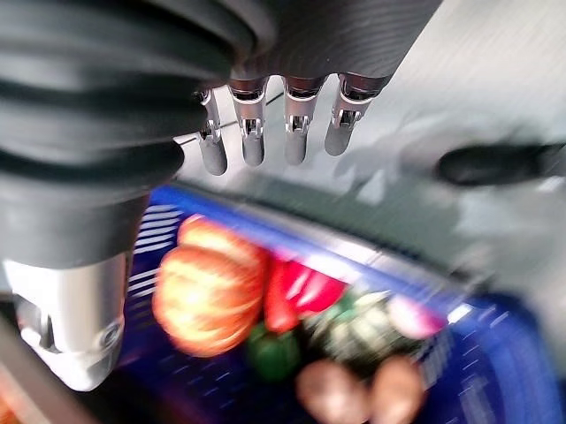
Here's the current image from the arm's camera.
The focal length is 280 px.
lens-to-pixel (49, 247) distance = 5.1 cm
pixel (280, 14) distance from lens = 6.1 cm
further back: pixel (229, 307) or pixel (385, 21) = pixel (229, 307)
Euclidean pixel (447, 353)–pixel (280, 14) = 42.7 cm
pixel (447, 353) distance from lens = 36.0 cm
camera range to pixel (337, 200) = 54.2 cm
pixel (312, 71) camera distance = 8.6 cm
